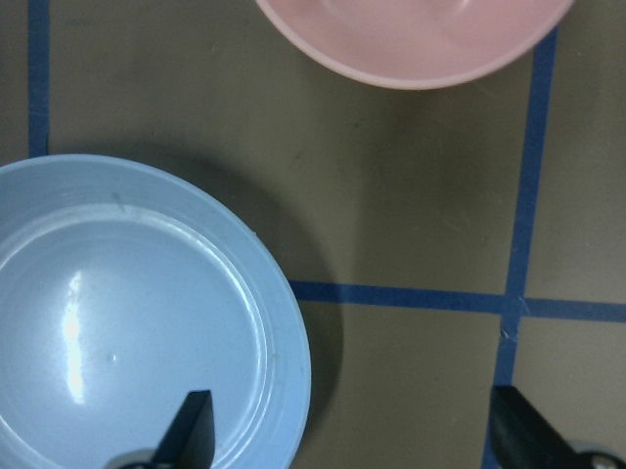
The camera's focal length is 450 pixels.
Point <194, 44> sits 21 centimeters from the camera.
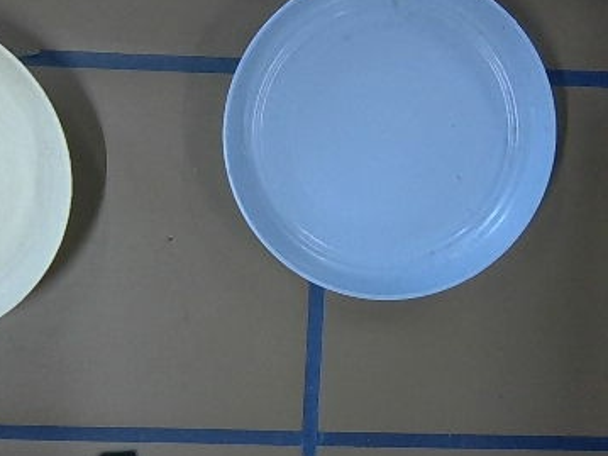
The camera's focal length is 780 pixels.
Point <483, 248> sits 50 centimeters from the camera.
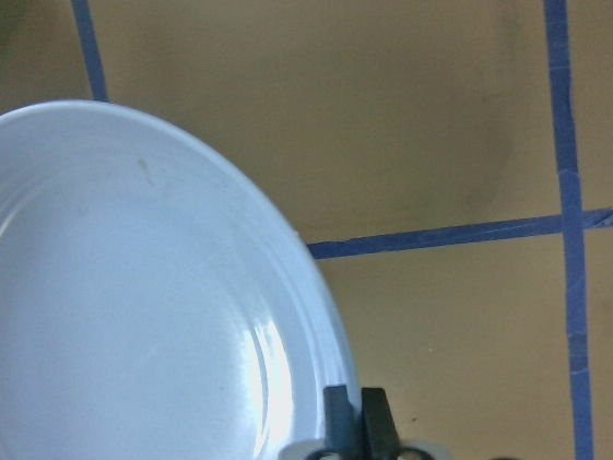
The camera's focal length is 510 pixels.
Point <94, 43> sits 29 centimeters from the camera.
